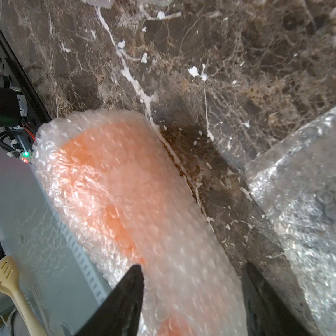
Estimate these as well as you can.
* **the orange tube seen at <127, 189> left/right of gripper:** Left
* **depth at the orange tube seen at <127, 189>:** 13.3 centimetres
